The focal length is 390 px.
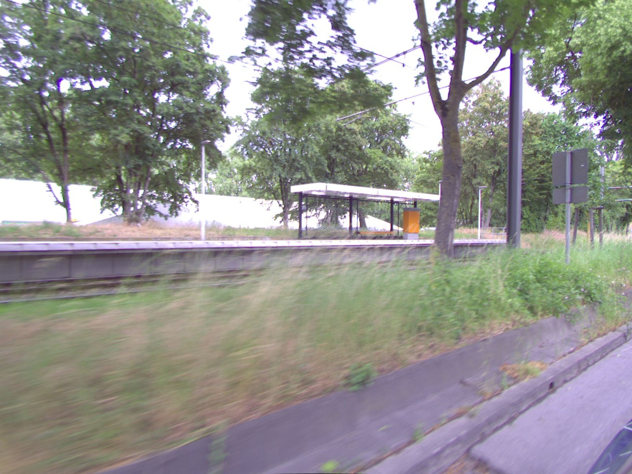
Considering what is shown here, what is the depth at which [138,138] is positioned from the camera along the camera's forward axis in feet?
55.8

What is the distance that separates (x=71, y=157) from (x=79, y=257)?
8.18 m

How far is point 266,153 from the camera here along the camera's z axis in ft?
74.0

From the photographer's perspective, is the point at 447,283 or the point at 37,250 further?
the point at 37,250

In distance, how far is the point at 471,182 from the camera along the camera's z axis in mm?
37651

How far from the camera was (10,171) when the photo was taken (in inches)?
660

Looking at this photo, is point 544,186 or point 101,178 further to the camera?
point 544,186

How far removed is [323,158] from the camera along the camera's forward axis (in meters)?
23.1

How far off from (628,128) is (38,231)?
22324mm

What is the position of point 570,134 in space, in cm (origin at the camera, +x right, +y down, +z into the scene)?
(2568, -994, 3903)

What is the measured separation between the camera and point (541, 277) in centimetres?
623

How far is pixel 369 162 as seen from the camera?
28192mm

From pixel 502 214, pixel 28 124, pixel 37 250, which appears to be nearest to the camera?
pixel 37 250

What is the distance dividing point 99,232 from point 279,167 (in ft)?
31.9

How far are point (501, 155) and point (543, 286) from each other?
97.1 ft

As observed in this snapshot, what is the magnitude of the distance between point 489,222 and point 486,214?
2.55 ft

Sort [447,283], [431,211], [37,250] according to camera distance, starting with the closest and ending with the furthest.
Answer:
1. [447,283]
2. [37,250]
3. [431,211]

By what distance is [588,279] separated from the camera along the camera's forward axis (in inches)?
247

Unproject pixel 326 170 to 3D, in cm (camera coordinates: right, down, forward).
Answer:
(70, -407, 2483)

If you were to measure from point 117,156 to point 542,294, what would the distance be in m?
16.6

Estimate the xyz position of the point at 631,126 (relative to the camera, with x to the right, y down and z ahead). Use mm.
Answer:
(13619, -4572, 16691)

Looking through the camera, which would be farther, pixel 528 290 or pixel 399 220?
pixel 399 220

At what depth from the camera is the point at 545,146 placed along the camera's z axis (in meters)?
38.3
